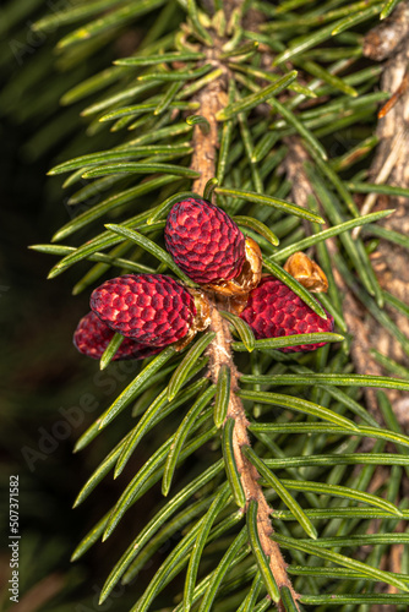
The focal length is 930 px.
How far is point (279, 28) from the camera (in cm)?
14.1
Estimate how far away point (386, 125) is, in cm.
13.8
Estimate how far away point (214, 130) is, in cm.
12.9
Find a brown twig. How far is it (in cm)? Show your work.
Location: (224, 345)
Edges: (202, 92), (279, 610)
Apparent span = sqrt((279 - 202)^2 + (610 - 92)^2) = 524 px
Physical span: about 6.4 cm
Depth = focal length * physical span / apparent span = 930 * 6.4 / 524 = 11.4 cm
